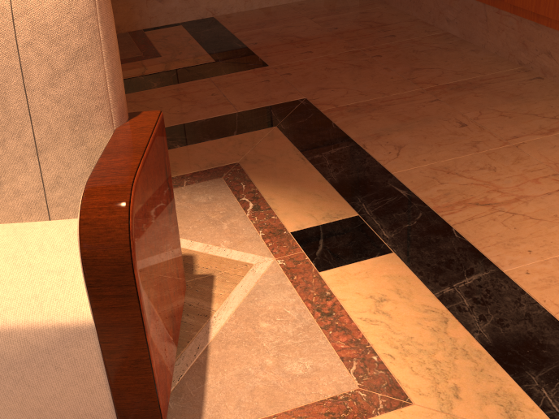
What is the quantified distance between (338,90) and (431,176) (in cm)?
92

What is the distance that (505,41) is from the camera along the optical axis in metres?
3.52

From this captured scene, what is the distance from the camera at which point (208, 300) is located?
206 centimetres

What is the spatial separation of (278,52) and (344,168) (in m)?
1.41

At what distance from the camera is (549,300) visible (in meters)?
1.98

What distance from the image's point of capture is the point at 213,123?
10.3 ft

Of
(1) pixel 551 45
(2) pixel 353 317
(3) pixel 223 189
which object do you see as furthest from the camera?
(1) pixel 551 45

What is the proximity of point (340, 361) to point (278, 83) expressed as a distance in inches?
76.8

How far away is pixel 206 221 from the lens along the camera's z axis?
243cm

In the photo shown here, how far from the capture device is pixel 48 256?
161 cm

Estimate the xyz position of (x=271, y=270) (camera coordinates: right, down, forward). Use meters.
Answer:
(-0.02, 0.18, 2.16)

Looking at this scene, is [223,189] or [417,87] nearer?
[223,189]

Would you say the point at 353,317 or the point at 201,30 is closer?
the point at 353,317

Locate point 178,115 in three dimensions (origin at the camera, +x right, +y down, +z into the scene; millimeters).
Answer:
(-459, -426, 3231)

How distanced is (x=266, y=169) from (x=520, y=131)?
100 centimetres

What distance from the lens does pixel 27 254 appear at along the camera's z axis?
1.61 meters

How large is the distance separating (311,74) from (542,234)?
164 cm

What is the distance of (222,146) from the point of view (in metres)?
2.92

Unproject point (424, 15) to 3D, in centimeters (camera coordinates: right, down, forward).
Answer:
(84, -112, 416)

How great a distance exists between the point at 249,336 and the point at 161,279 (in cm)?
37

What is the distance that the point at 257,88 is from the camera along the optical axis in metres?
3.45

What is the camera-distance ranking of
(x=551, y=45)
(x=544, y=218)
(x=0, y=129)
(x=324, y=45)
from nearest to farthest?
1. (x=0, y=129)
2. (x=544, y=218)
3. (x=551, y=45)
4. (x=324, y=45)

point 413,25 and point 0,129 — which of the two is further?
point 413,25
